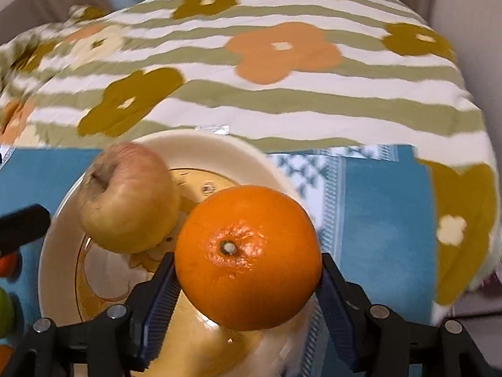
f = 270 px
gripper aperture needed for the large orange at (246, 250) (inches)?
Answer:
2.2
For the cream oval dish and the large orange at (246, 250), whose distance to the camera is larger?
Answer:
cream oval dish
